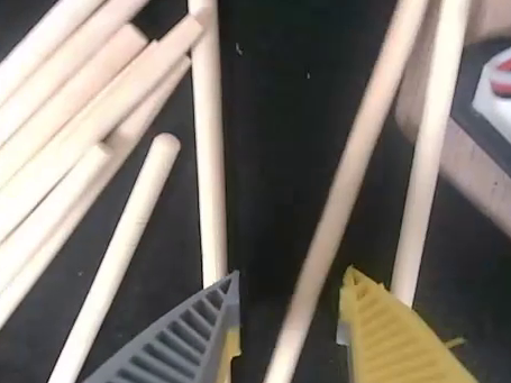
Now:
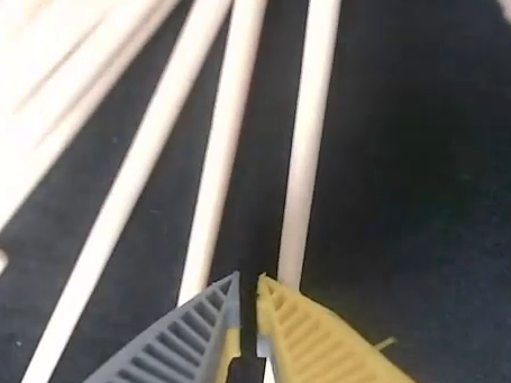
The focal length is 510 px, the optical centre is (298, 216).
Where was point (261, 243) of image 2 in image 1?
hidden
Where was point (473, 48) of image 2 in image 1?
[396, 179]
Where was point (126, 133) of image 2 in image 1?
[89, 265]
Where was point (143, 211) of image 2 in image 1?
[107, 335]
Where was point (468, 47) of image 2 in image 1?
[392, 178]
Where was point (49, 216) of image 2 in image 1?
[22, 343]
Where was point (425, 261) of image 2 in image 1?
hidden
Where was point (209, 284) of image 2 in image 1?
out of view
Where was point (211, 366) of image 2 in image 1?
on the gripper
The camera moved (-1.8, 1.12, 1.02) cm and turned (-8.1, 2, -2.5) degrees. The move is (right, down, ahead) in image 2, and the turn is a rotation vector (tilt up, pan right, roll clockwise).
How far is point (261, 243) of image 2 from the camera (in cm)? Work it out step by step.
Same point in image 1: hidden, so can't triangulate
Depth by eye ≈ 13.1 cm
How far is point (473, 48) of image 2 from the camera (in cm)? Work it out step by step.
Same point in image 1: (396, 179)
Lens distortion: small
Without the rotation = (396, 179) rotated by (8.1, -2, 2.5) degrees = (383, 110)
Parallax in x = 383 - 473 = -90 px
Pixels from centre = 383 - 298 = 85 px
Depth = (focal length · move right - pixels from centre · move ahead) / parallax = (510 · (-1.8) - 85 · 1.02) / (-90) = (-918 - 86.7) / (-90) = -1004.7 / (-90) = 11.2 cm
